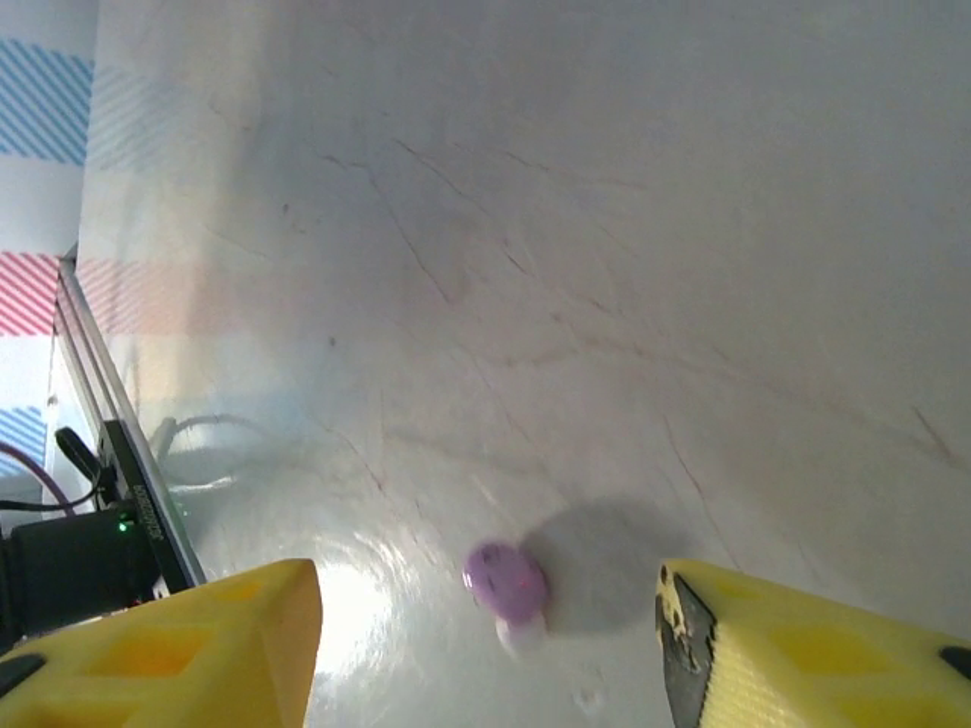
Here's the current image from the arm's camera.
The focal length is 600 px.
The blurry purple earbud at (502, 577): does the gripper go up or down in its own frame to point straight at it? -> Down.
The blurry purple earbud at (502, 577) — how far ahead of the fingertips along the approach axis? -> 3.5 centimetres.
